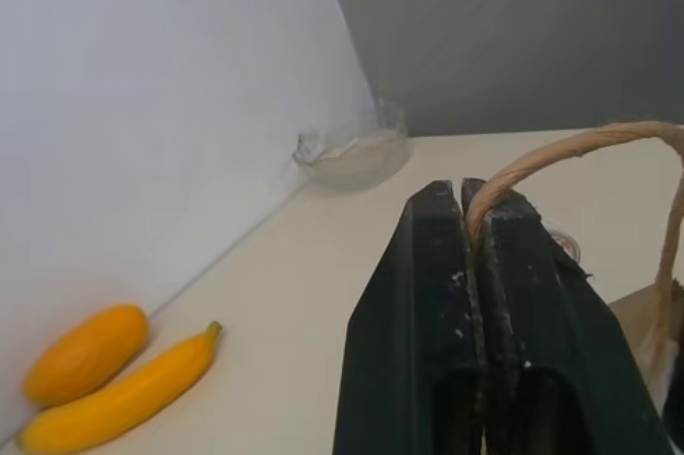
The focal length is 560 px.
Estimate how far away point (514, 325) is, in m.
0.062
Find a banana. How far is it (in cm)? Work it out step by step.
Position in the image: (71, 427)
Edge pixels: (117, 382), (139, 424)
Apparent size = √((139 - 117)² + (424 - 382)²) = 47 px
True size ≈ 4.1 cm
Distance from the camera = focal length · true size / apparent size = 560 · 4.1 / 47 = 48.9 cm
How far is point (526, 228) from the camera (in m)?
0.075
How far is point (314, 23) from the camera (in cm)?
84.8
